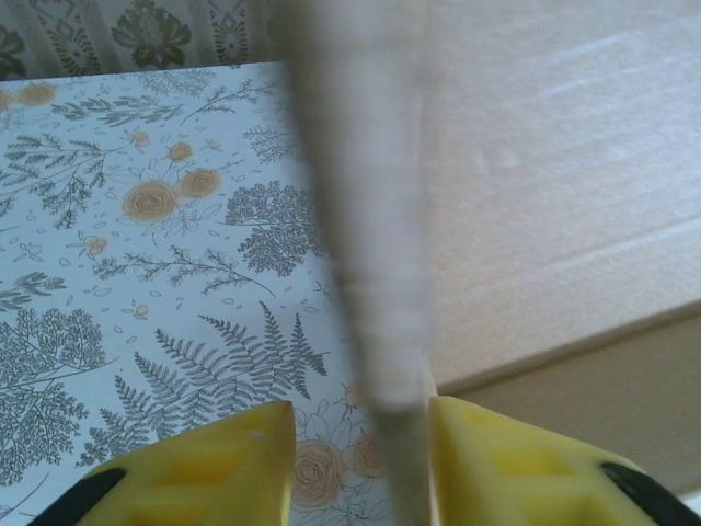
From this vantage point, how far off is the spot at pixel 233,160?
14.6 in.

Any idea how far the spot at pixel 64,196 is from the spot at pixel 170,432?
8.1 in.

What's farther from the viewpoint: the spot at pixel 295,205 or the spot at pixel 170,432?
The spot at pixel 295,205.

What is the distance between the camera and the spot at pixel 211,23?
15.9 in.

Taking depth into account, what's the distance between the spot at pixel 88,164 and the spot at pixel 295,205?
6.8 in.

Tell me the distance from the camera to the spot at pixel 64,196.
13.1 in.

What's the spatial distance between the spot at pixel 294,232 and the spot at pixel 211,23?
9.1 in.

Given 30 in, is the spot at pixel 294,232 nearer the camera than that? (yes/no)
Yes.

